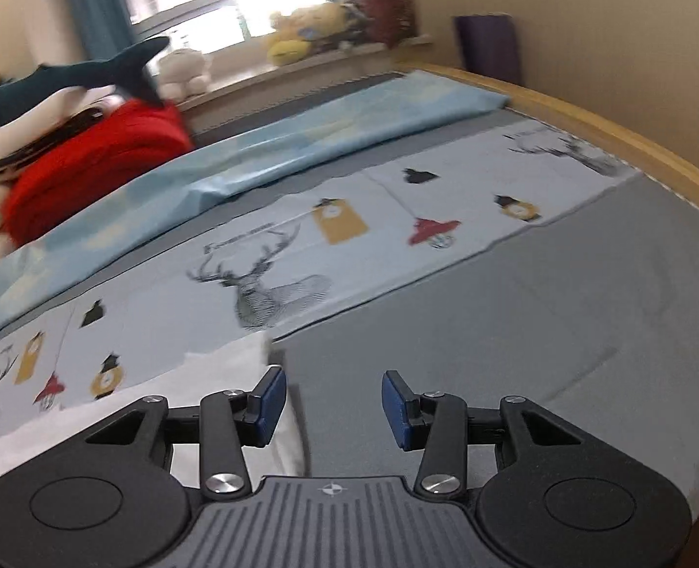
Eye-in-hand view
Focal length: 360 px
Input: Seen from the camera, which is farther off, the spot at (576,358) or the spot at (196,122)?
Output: The spot at (196,122).
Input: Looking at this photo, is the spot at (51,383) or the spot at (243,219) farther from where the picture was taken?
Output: The spot at (243,219).
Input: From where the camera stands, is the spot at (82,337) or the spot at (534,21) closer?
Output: The spot at (82,337).
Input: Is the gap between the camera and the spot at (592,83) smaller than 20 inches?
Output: No.
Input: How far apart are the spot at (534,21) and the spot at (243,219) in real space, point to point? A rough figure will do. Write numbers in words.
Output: Forty-six inches.
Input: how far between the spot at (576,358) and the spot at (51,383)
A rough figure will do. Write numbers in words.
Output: Twenty-seven inches.
